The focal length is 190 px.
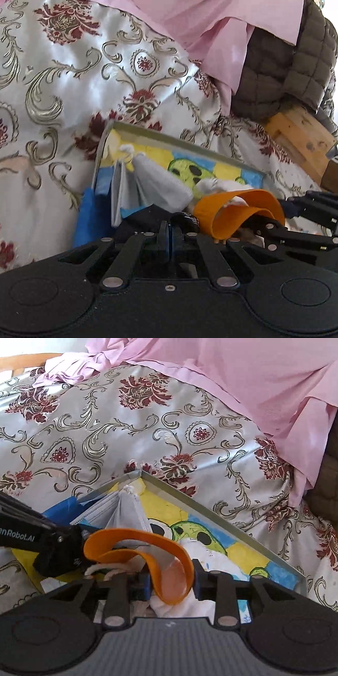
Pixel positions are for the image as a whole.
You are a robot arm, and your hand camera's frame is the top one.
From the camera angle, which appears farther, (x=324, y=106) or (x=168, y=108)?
(x=324, y=106)

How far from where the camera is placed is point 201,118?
412 mm

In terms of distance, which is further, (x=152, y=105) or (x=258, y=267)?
(x=152, y=105)

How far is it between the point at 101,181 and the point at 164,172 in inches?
2.82

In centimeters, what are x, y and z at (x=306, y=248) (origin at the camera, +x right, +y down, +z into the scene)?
(10.2, 5.7, 10.8)

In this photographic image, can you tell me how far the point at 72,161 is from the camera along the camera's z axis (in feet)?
0.746

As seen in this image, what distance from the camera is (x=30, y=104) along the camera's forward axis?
19.3cm

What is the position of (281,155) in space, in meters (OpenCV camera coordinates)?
(0.291, -0.038, 0.444)

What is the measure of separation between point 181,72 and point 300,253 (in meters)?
0.383

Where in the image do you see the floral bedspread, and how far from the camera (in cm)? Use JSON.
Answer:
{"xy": [37, 91], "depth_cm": 20.1}

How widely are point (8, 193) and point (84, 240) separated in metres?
0.088

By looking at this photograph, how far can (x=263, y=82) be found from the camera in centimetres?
52.9

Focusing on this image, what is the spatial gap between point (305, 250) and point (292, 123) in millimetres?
561

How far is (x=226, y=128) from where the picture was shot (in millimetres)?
525

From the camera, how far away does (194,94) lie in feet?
1.354

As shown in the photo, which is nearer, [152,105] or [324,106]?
[152,105]

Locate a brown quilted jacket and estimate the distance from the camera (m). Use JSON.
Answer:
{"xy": [284, 65], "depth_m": 0.502}

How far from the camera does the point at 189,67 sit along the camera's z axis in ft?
1.304

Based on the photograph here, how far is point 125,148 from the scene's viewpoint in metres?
0.228
